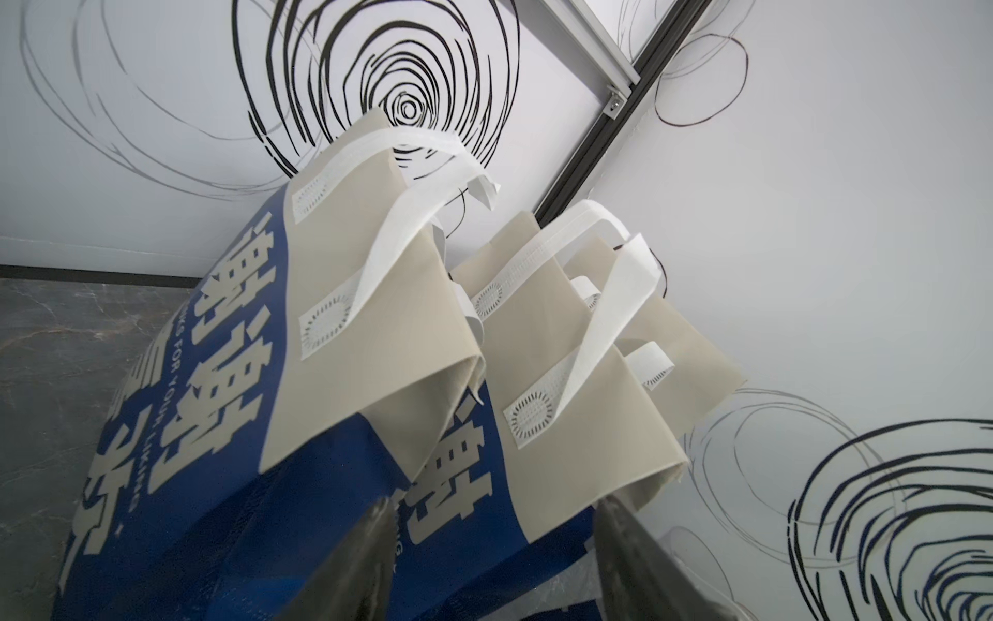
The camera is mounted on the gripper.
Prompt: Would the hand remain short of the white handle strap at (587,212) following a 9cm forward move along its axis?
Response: Yes

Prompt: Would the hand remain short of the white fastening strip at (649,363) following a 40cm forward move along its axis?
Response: No

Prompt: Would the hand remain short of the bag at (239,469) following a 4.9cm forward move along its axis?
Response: No

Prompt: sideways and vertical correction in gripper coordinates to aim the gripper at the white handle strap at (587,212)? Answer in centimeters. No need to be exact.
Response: 6cm right / 4cm up

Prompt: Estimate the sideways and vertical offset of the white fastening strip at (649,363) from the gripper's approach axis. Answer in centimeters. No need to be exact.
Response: 14cm right / 8cm down

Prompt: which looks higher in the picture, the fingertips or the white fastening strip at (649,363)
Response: The white fastening strip at (649,363)

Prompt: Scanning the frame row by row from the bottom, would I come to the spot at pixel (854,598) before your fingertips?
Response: Yes

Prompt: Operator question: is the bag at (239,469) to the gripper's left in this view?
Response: Yes

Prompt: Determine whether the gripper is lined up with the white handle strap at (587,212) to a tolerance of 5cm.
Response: No

